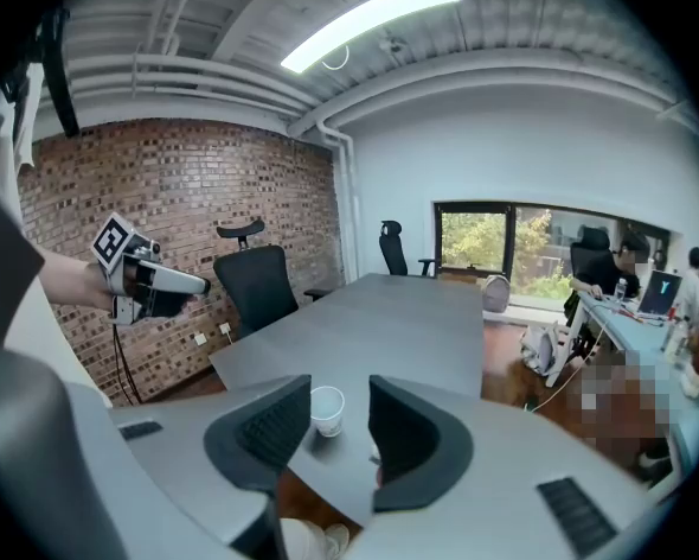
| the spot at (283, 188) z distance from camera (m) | 1.85 |
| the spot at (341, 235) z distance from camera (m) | 2.68 |
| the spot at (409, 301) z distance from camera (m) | 0.87 |
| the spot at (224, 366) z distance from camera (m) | 0.49 |
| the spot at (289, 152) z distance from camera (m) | 1.83 |
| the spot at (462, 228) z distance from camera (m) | 2.00 |
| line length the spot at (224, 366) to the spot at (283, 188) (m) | 1.95 |
